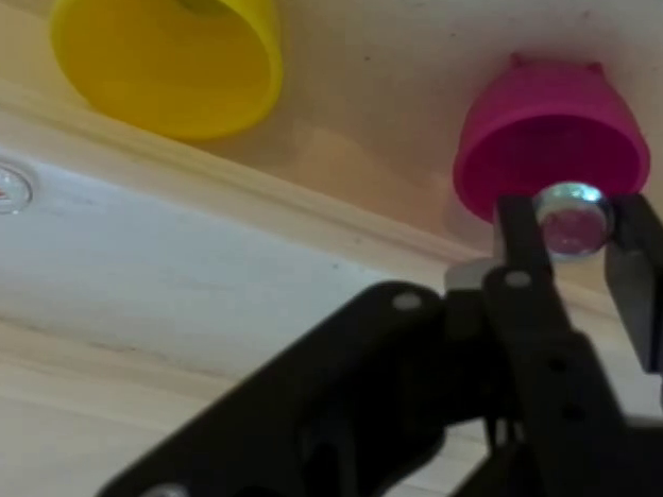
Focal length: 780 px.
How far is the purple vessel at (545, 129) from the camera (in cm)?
22.9
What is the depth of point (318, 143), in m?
0.272
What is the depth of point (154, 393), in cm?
24.3
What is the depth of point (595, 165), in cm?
25.0
